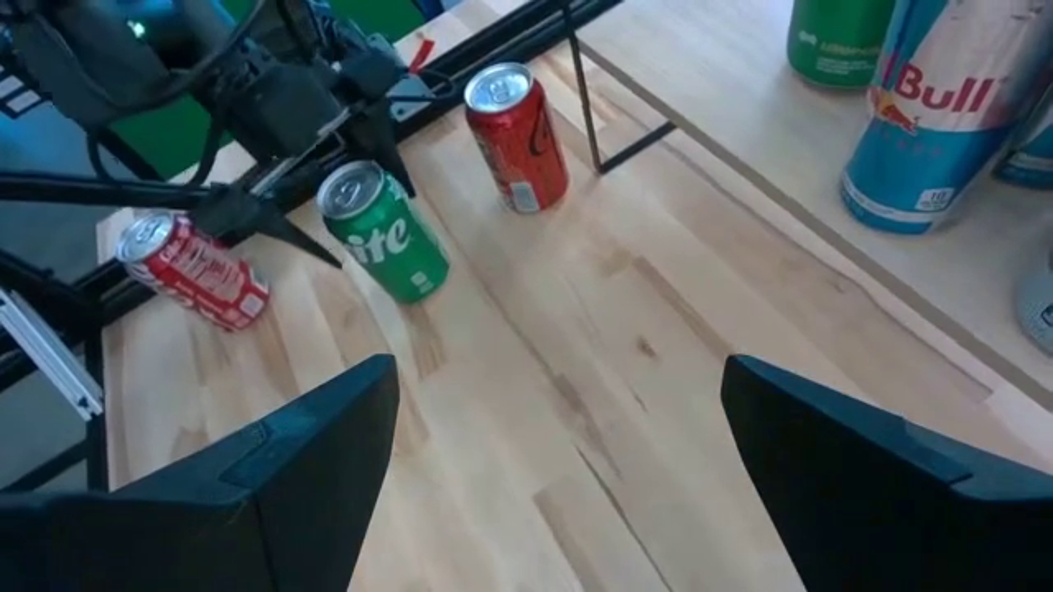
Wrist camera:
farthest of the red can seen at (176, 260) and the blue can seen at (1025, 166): The red can.
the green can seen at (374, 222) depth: 39.9 cm.
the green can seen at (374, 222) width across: 6.1 cm.
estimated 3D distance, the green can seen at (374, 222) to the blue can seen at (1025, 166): 37.0 cm.
